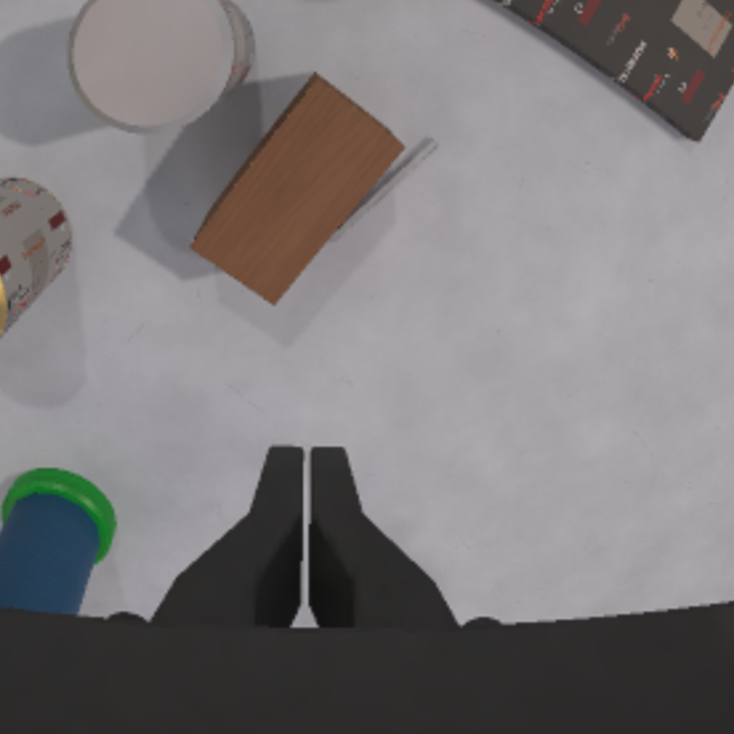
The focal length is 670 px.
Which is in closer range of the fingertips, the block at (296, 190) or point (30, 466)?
the block at (296, 190)

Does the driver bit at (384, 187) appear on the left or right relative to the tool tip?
right

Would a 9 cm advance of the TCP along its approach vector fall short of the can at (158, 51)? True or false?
true

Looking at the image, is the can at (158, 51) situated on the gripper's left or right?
left

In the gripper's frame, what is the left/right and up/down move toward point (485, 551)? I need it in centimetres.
right: 14.0 cm; down: 28.4 cm

